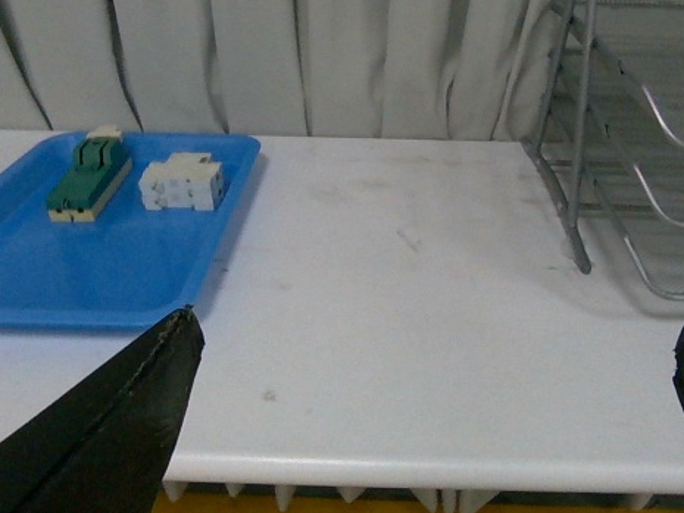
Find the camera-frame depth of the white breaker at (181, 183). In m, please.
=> 0.600
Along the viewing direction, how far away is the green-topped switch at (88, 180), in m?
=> 0.609
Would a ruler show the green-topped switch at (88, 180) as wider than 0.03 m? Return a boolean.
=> true
